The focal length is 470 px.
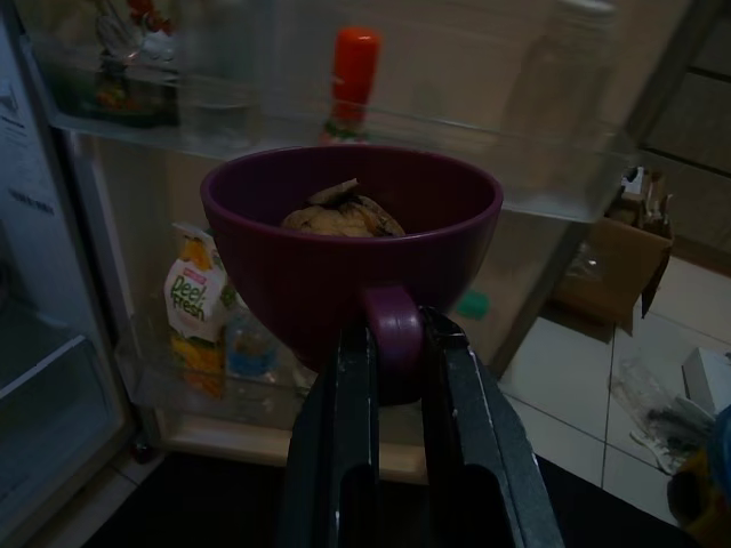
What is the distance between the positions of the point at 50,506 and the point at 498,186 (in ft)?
2.697

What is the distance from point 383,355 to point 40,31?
30.9 cm

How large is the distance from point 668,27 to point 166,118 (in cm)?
33.5

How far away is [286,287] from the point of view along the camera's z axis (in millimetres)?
112

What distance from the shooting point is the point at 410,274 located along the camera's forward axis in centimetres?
10.9

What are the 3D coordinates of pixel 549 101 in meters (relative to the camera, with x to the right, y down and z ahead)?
(0.124, -0.113, 0.314)

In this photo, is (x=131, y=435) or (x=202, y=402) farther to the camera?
(x=131, y=435)

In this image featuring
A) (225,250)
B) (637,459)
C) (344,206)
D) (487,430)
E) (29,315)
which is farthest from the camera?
(637,459)

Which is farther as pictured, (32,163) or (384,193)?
(32,163)

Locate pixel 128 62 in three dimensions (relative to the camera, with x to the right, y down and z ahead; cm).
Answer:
(-14.7, -12.7, 28.8)

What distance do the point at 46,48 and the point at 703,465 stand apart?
3.771ft

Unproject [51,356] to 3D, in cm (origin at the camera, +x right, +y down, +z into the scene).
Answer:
(-41.0, 11.6, 60.4)

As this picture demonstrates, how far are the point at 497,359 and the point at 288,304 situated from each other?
0.429 meters

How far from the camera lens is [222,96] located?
30.1cm

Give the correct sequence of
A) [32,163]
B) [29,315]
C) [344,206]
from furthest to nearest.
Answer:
[29,315] → [32,163] → [344,206]

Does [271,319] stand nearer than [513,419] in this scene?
No

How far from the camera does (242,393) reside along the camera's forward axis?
1.581 ft

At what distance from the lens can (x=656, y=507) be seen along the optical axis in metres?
0.896

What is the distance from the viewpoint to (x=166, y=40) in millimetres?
280

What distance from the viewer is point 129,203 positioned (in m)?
0.429

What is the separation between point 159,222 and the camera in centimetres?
45.4

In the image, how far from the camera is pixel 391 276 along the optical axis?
0.107 meters

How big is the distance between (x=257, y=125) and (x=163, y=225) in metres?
0.202
